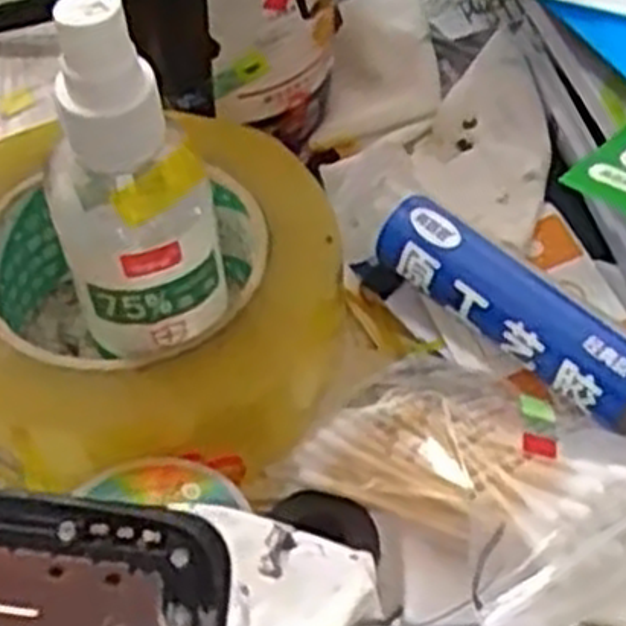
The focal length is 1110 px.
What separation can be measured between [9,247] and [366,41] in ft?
0.513

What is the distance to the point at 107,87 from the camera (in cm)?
23.5

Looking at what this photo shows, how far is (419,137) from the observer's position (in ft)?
1.239

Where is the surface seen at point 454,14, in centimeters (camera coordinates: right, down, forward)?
(5.3, -11.2, 41.4)

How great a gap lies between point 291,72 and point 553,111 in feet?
0.296

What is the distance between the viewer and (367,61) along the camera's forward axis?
15.93 inches

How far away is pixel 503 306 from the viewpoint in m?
0.302

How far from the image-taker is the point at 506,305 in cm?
30.1

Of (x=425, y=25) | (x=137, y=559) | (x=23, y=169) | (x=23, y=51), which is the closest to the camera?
(x=137, y=559)

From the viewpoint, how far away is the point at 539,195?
0.350 m

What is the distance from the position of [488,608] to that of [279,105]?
0.191 metres

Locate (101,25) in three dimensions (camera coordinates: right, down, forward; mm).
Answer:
(-43, -59, 229)

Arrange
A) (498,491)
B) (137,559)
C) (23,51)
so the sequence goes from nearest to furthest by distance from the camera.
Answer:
1. (137,559)
2. (498,491)
3. (23,51)

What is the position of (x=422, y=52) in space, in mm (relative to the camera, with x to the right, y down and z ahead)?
(39, -92, 389)

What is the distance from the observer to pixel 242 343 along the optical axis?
29.8cm

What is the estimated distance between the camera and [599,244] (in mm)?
345

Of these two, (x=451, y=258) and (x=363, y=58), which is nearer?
(x=451, y=258)

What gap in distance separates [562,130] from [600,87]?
34 millimetres

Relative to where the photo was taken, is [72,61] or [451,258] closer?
[72,61]

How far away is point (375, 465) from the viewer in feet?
0.941

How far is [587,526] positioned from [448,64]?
20.8cm

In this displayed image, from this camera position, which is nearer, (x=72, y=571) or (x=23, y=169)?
(x=72, y=571)

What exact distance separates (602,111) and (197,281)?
5.50 inches
